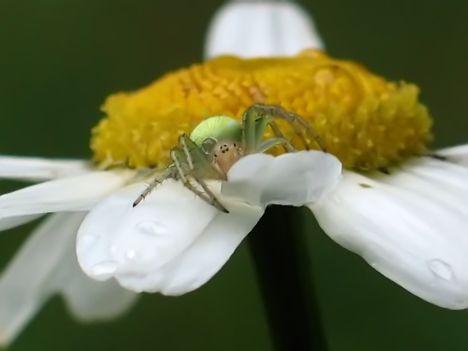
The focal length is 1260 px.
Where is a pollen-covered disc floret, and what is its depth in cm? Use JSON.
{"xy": [285, 83], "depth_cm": 5.4}
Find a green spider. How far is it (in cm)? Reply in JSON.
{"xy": [227, 147], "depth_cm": 5.1}
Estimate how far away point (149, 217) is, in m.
0.05
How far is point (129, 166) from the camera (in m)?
0.05
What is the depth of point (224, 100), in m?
0.05
